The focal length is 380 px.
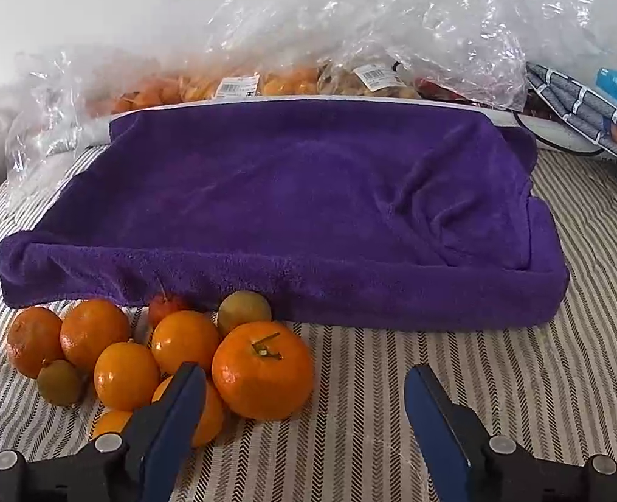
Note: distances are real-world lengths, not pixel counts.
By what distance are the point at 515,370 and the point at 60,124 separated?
18.05 inches

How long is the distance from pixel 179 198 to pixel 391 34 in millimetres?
288

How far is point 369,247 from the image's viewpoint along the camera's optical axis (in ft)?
0.721

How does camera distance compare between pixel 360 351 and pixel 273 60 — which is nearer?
pixel 360 351

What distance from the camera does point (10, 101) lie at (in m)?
0.491

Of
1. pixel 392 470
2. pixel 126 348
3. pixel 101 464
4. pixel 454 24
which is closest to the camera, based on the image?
pixel 101 464

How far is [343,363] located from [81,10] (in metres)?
0.594

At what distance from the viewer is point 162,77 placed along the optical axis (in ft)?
1.448

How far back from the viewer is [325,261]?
0.170 metres

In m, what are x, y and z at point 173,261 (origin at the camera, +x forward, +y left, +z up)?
(0.181, 0.068, -0.005)

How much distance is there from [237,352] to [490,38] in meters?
0.362

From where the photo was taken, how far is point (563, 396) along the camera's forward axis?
0.472ft

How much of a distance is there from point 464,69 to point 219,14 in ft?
0.999

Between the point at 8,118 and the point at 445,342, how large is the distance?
757 millimetres

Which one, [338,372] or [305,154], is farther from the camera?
[305,154]

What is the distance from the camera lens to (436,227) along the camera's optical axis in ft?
0.733

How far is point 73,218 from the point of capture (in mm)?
240

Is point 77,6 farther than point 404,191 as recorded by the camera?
Yes

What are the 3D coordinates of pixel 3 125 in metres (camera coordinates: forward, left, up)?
(0.435, 0.492, 0.215)

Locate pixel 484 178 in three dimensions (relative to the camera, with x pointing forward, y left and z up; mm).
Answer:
(259, -133, 56)

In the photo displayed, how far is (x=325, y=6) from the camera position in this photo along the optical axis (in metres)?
0.384

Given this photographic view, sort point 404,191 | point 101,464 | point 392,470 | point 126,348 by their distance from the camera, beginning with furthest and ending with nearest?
point 404,191, point 126,348, point 392,470, point 101,464

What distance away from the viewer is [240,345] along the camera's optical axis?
0.472ft
